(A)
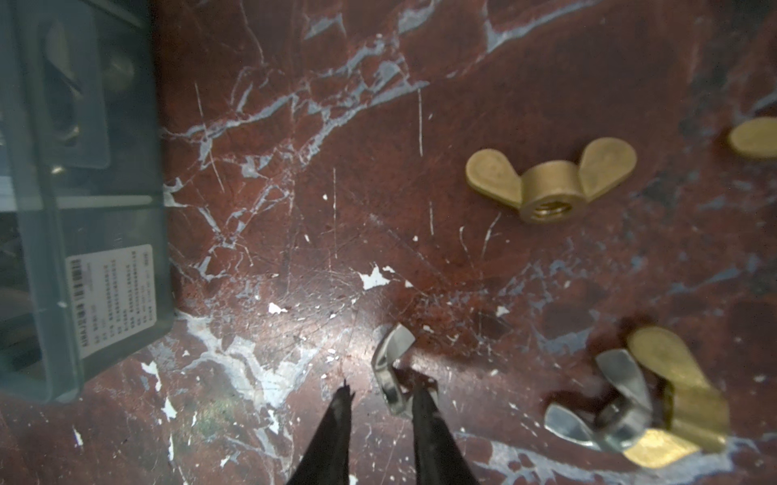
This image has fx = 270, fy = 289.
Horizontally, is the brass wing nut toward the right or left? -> right
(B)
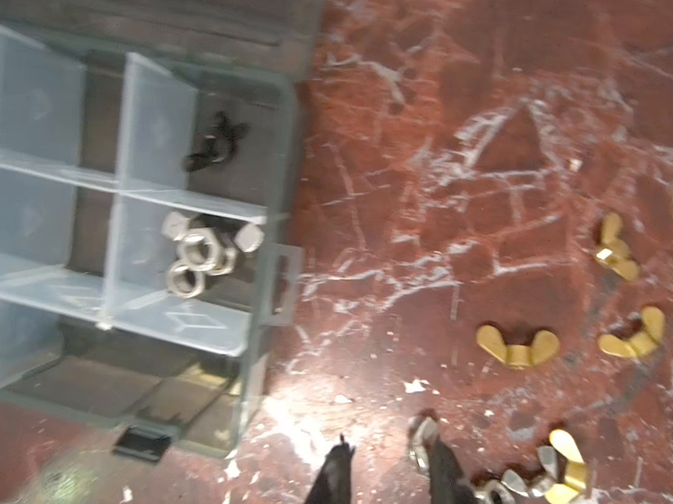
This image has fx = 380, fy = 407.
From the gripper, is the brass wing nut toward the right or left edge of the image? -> right
